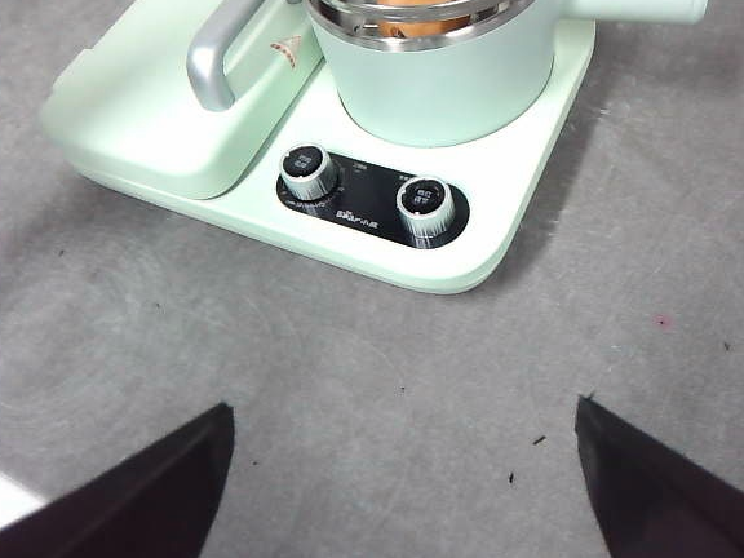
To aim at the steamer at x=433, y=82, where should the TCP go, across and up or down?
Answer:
1.6 cm to the right / 5.8 cm up
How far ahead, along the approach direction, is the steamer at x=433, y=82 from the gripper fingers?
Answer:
24.9 cm
